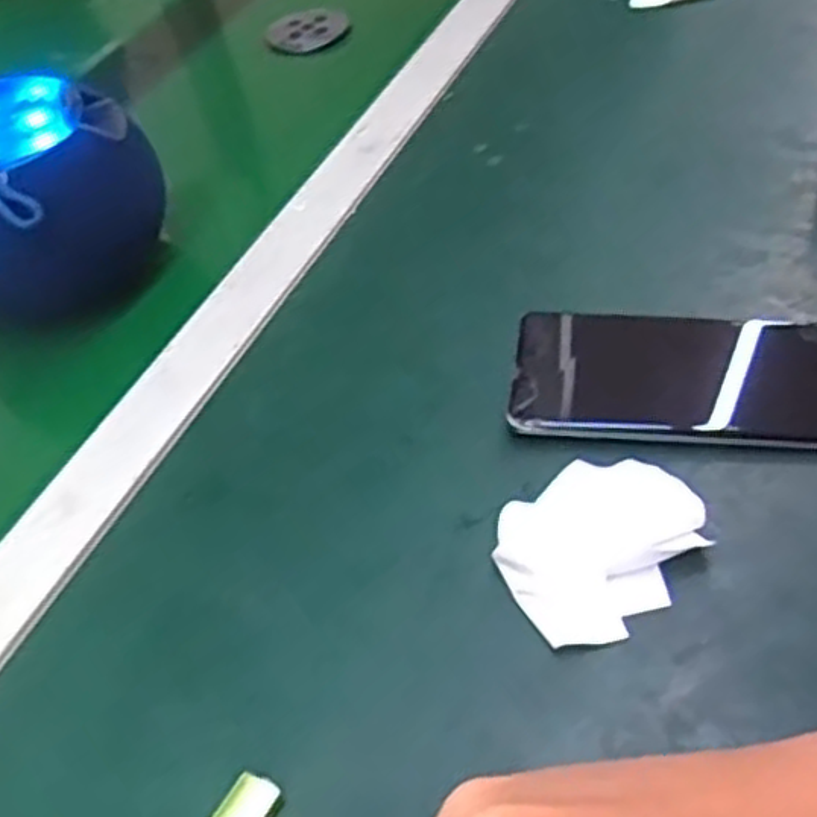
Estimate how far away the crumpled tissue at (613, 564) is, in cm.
39.7
